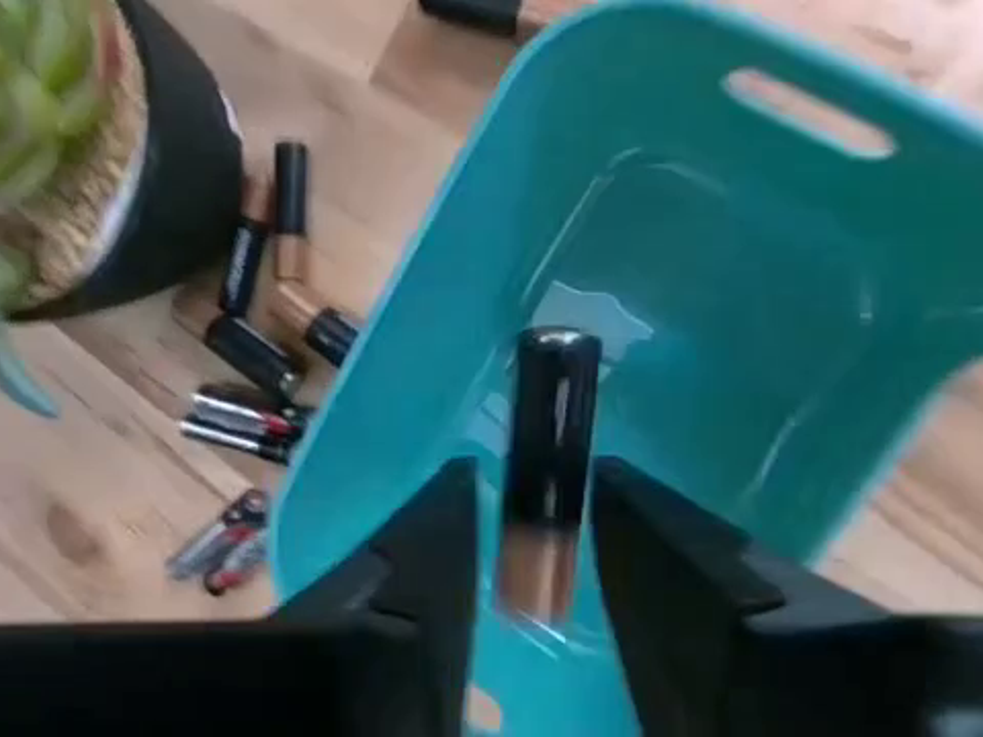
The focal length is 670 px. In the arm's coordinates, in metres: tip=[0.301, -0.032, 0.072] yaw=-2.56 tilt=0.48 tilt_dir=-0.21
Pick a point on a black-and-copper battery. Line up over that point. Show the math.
Black-and-copper battery: at (551, 461)
Where the gripper would land: (540, 484)
Gap right in the picture ≈ 0.003 m
Gap up in the picture ≈ 0.005 m
Picture right, in the arm's axes = (cos(yaw), sin(yaw)) = (cos(-2.56), sin(-2.56)) = (-0.836, -0.549)
Picture up, in the arm's axes = (-sin(yaw), cos(yaw)) = (0.549, -0.836)
Move = gap right × picture right + gap up × picture up = 0.003 × (-0.836, -0.549) + 0.005 × (0.549, -0.836) = (0.000, -0.006) m
Target = tip + move = (0.301, -0.032) + (0.000, -0.006) = (0.301, -0.038) m
Length of the move = √(0.000² + (-0.006)²) = 0.006 m
Lined up before the move (within 0.02 m)? 0.006 < 0.02, so yes
